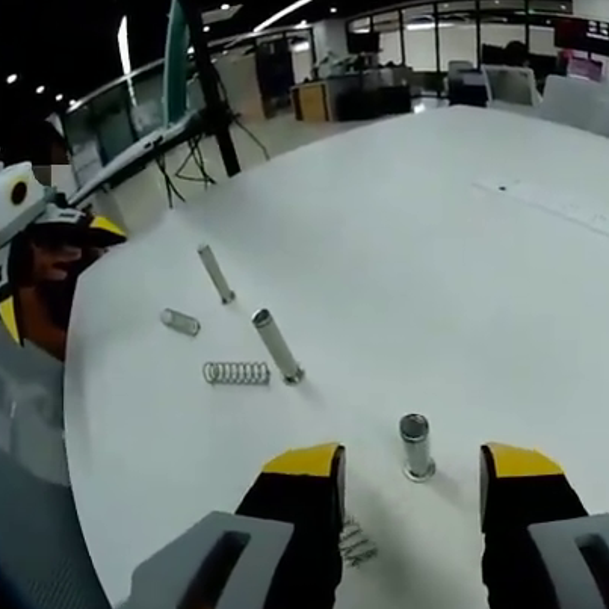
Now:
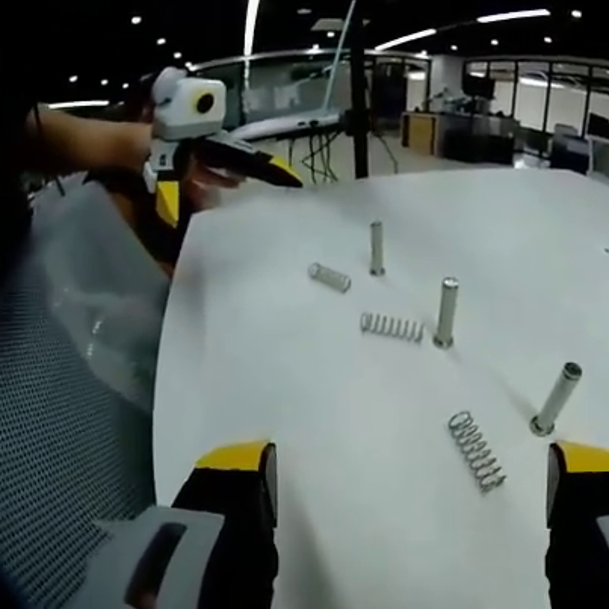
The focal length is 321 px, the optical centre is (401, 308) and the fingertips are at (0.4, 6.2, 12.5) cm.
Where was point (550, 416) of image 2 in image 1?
[420, 463]
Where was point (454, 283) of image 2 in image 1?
[266, 317]
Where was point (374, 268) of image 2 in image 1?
[223, 295]
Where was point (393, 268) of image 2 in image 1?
[246, 286]
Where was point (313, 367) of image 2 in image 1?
[171, 442]
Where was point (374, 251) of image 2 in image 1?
[214, 279]
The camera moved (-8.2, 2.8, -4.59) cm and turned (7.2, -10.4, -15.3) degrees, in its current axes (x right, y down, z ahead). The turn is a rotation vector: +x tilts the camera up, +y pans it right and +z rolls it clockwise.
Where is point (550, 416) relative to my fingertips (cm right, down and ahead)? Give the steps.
Same point in image 1: (420, 463)
Lens distortion: too large to triangulate
Depth by eye ≈ 17.4 cm
Right of the camera ≈ 9.1 cm
Down from the camera ≈ 6.6 cm
Offset = (right, down, depth) - fingertips = (9.1, 6.6, 17.4) - (0.4, 6.2, 12.5) = (8.7, 0.4, 4.9) cm
Between the fingers? no
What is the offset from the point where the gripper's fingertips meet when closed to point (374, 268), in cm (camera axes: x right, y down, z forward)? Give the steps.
Same point in image 1: (223, 295)
Lens distortion: too large to triangulate
Depth by eye ≈ 33.6 cm
Right of the camera = (x - centre x) · depth / focal length = (374 - 401) · 33.6 / 321 = -2.8 cm
Down from the camera = (y - centre y) · depth / focal length = (268 - 308) · 33.6 / 321 = -4.2 cm
Offset = (right, down, depth) - fingertips = (-2.8, -4.2, 33.6) - (0.4, 6.2, 12.5) = (-3.2, -10.4, 21.1) cm
Between the fingers? no
